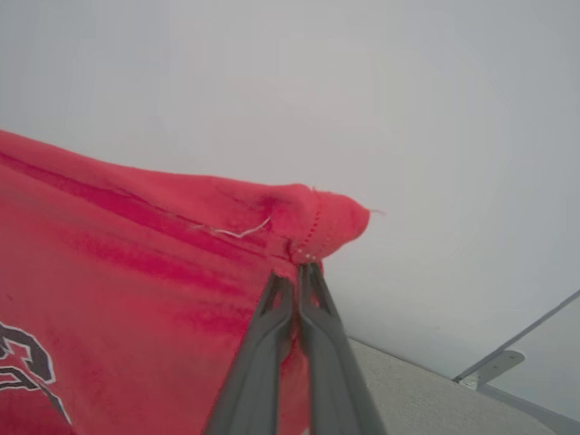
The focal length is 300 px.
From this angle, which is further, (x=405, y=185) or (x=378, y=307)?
(x=378, y=307)

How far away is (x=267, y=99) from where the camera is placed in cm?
37.3

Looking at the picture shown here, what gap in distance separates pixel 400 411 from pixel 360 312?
8.78 inches

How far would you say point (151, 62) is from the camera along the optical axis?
1.258 feet

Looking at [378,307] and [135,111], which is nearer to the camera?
[135,111]

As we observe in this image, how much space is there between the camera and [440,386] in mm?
414

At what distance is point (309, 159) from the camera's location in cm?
41.2

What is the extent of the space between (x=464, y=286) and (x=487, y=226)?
13.1 centimetres

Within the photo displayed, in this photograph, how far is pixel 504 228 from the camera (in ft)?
1.314

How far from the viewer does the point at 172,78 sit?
0.389 m

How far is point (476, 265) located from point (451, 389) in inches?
7.17

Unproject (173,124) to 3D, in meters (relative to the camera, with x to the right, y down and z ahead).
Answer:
(-0.171, -0.138, 0.437)

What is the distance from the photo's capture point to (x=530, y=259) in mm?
422

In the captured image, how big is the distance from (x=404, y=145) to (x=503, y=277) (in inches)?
10.89

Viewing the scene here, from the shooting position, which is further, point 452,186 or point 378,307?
point 378,307

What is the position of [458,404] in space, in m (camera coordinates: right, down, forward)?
(0.228, 0.252, 0.399)

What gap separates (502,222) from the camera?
1.297 ft

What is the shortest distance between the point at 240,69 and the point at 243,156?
121mm

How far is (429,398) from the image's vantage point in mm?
398

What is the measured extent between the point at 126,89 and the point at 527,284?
0.661 m

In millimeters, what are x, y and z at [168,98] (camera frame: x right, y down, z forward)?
(-169, -166, 411)
